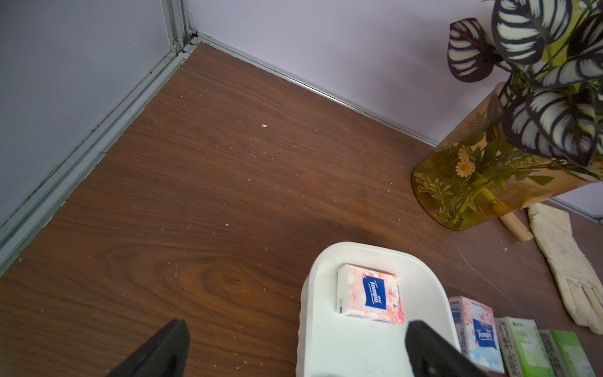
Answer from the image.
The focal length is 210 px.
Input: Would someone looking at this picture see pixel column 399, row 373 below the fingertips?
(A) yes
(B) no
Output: A
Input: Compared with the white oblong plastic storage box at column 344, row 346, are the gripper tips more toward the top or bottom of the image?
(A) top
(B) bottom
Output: A
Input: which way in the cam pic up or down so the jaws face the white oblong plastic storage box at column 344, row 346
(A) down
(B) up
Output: A
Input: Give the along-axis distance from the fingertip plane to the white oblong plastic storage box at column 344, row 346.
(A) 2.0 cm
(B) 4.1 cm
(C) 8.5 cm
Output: C
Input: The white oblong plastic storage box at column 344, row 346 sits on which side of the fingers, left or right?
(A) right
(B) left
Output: A
